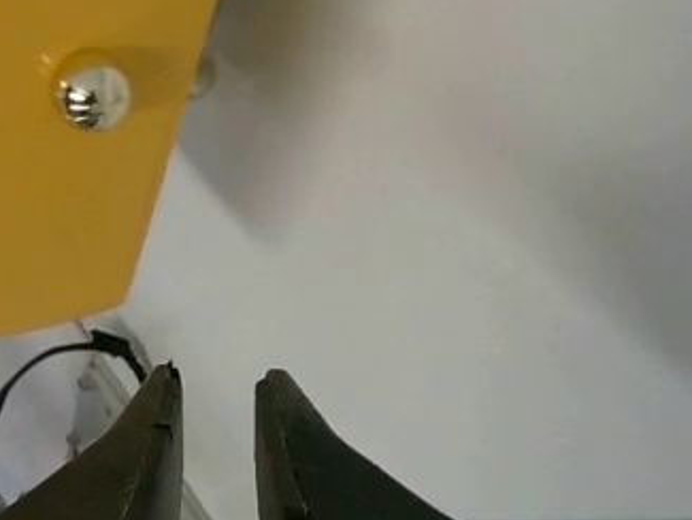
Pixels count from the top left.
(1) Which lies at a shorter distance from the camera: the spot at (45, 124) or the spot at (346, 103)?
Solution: spot at (45, 124)
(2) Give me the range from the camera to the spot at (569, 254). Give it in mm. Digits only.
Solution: 286
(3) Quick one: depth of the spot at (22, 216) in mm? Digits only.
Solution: 255
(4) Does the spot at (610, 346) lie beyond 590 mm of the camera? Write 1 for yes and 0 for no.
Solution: 0
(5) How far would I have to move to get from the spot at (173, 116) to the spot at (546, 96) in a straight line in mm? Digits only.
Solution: 121
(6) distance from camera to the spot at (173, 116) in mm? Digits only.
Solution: 265
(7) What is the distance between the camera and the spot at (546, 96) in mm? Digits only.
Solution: 282
